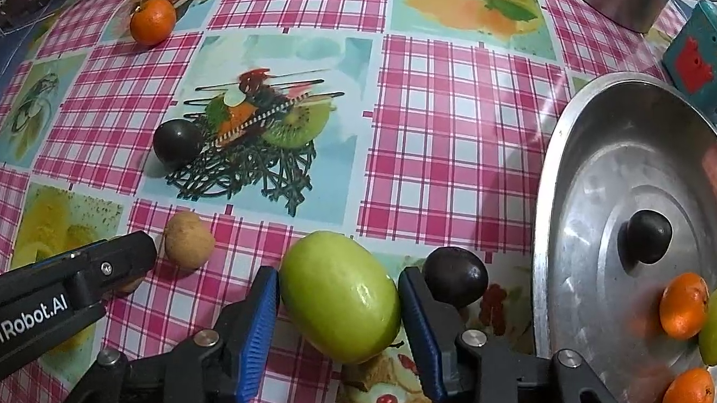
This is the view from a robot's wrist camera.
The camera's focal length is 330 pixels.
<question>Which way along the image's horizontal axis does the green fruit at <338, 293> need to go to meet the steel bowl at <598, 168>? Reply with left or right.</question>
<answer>Right</answer>
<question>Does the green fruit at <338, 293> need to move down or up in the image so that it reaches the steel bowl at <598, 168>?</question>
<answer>Up</answer>
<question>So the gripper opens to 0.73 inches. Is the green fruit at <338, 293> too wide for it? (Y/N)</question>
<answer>Y</answer>
